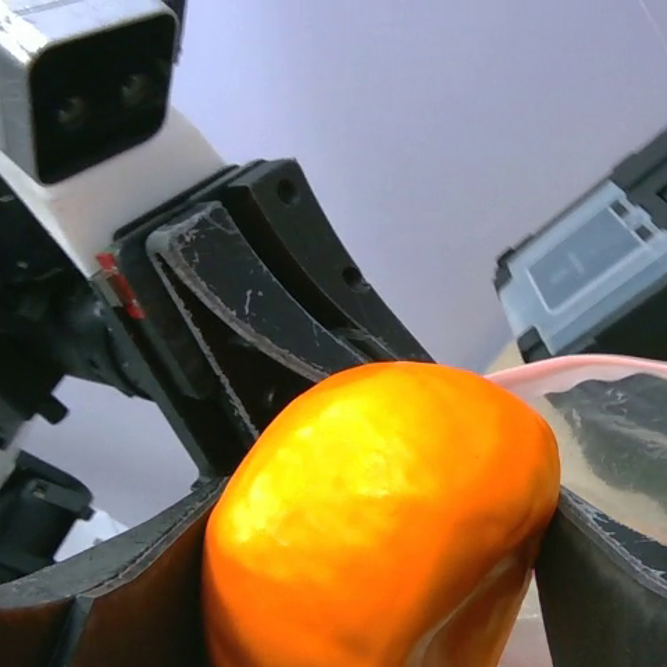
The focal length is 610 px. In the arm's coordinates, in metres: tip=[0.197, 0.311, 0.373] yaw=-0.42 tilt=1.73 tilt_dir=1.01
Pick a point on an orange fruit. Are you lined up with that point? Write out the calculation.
Orange fruit: at (385, 507)
Where the gripper would land, going straight down: below the image
Gap right in the image ≈ 0.024 m
Gap up in the image ≈ -0.041 m (as if seen from straight overhead; perspective puts the point's pixel above the landing spot)
Image right, in the arm's axes = (cos(yaw), sin(yaw)) = (cos(-0.42), sin(-0.42)) = (0.913, -0.408)
Image up, in the arm's axes = (-sin(yaw), cos(yaw)) = (0.408, 0.913)
Move = gap right · image right + gap up · image up = 0.024 · (0.913, -0.408) + (-0.041) · (0.408, 0.913) = (0.005, -0.047) m
Target = tip + move = (0.197, 0.311) + (0.005, -0.047) = (0.202, 0.264) m
Length of the move = √(0.005² + (-0.047)²) = 0.047 m
Lined up (within 0.02 m)? 0.047 ≥ 0.02, so no
